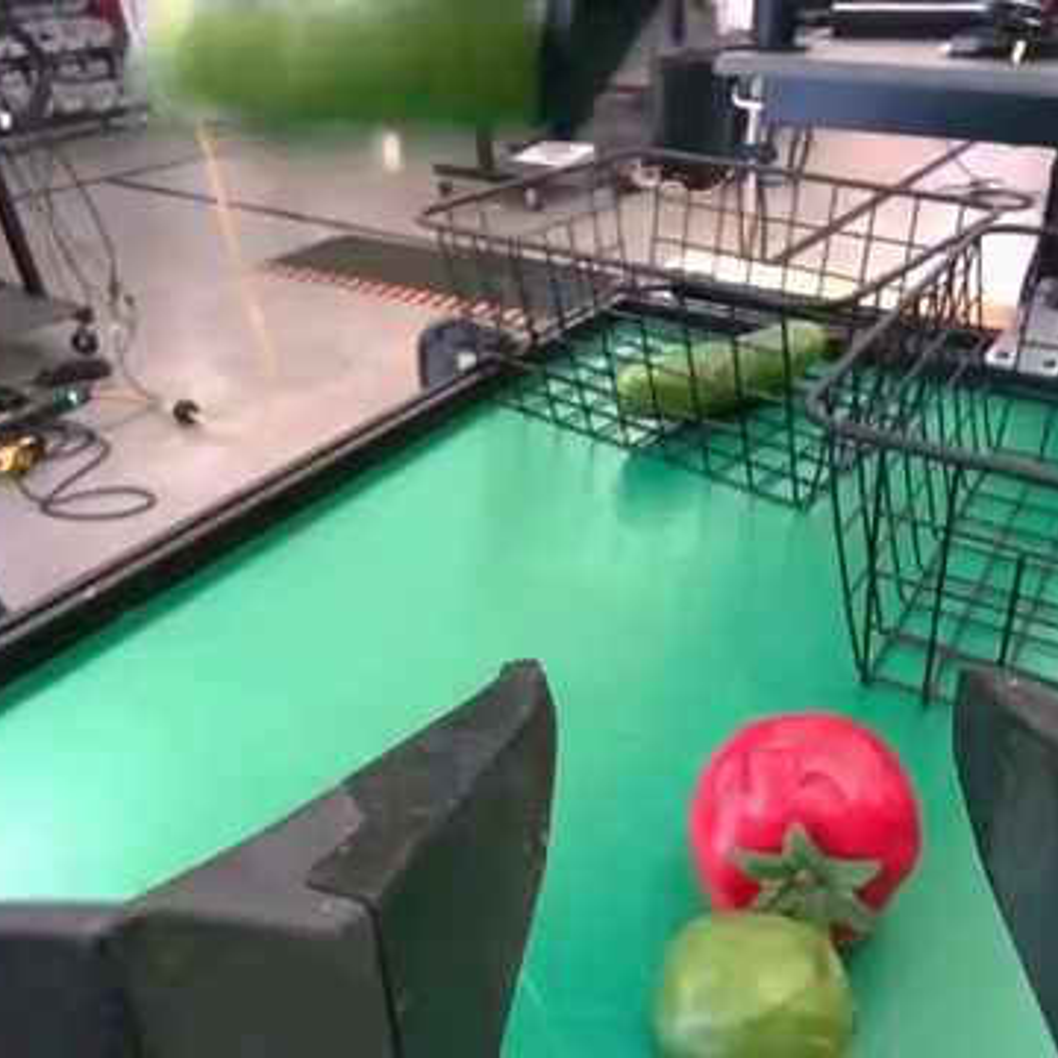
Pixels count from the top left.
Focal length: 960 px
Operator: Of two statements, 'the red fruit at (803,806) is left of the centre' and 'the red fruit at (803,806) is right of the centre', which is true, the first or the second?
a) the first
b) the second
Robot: b)
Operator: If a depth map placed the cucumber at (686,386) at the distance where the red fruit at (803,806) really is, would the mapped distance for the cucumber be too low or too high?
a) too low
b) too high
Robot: a)
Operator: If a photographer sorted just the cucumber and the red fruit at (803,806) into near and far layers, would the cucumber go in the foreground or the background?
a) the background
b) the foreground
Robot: a)
